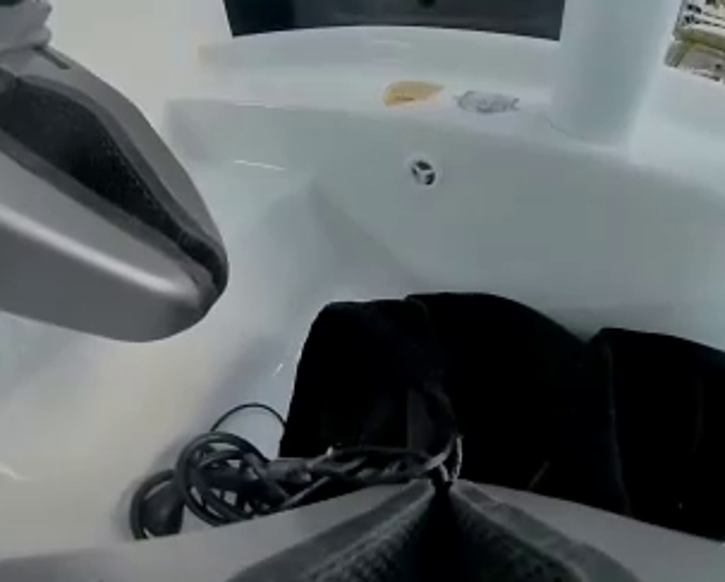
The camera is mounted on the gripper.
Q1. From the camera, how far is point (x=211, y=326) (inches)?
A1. Roughly 9.1 inches.

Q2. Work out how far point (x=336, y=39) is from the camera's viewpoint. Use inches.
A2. Roughly 11.3 inches.

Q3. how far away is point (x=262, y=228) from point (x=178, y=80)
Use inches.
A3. Roughly 10.3 inches.

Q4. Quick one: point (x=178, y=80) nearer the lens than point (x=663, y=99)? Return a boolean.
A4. False

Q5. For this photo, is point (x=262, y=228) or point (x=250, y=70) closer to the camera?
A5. Point (x=262, y=228).

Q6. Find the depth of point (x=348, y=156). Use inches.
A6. Roughly 9.6 inches.

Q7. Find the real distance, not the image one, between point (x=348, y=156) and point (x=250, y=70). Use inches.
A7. Roughly 7.2 inches.

